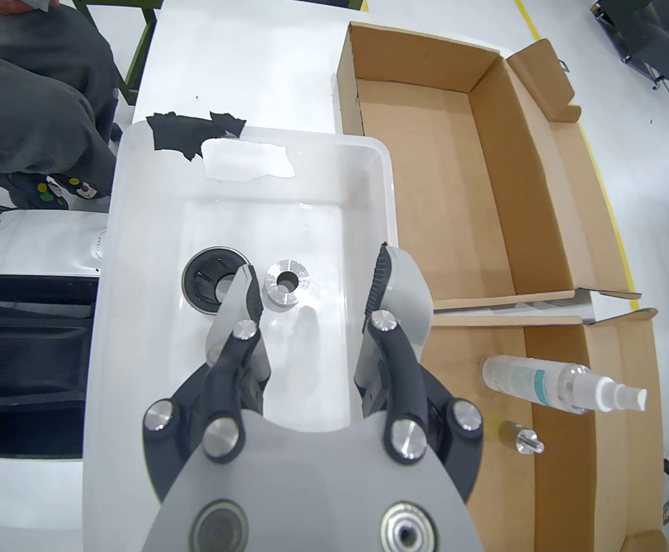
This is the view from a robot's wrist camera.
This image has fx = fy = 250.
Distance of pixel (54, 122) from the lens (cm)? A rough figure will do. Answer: about 37 centimetres
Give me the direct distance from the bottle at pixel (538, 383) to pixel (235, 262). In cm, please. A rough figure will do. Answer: about 28 centimetres
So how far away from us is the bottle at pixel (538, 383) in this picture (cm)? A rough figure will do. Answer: about 20 centimetres
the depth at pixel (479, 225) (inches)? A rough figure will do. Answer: about 12 inches
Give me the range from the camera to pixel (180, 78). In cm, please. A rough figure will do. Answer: about 29 centimetres
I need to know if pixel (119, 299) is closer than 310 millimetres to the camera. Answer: yes
